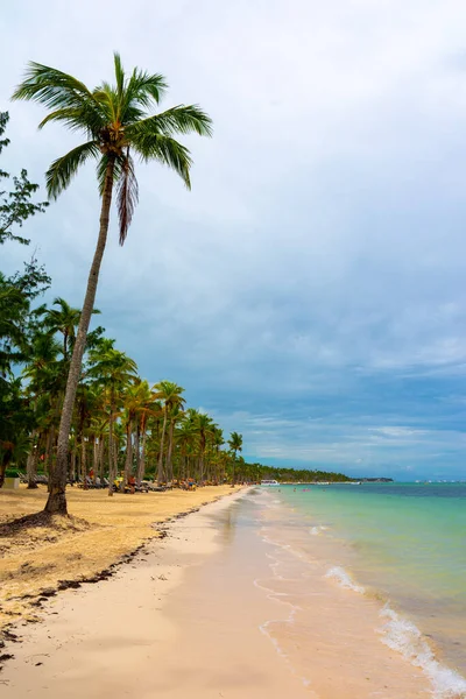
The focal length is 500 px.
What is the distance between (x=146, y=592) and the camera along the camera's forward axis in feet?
25.7

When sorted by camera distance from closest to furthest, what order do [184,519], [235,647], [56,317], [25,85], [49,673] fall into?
[49,673], [235,647], [25,85], [184,519], [56,317]

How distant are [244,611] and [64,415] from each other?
8.83 m

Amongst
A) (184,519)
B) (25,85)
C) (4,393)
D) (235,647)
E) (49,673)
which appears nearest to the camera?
(49,673)

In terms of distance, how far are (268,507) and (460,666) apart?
3824 cm

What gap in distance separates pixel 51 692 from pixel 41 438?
45271 millimetres

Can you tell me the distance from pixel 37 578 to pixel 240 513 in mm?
25228

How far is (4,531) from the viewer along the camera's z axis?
484 inches

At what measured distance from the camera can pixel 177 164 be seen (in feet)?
52.4

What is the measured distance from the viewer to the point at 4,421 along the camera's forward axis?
64.9ft

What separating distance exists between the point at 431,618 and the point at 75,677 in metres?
6.49

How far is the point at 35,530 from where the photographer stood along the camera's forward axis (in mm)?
12617

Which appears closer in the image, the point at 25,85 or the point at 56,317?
the point at 25,85

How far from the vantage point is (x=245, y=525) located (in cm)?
2270

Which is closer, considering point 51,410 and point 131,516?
point 131,516

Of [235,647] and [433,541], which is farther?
[433,541]

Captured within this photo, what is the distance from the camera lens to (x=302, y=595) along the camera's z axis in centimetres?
893

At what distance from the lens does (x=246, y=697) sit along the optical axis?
13.8ft

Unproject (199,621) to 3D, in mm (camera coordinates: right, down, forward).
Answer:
(-434, 3554, 6480)

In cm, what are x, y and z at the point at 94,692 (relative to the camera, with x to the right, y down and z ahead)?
(-113, 280, 405)

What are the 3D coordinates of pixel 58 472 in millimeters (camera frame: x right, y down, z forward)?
(-4968, 3506, 14148)

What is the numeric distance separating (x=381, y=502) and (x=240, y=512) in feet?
121

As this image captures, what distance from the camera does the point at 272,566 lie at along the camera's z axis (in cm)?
1183
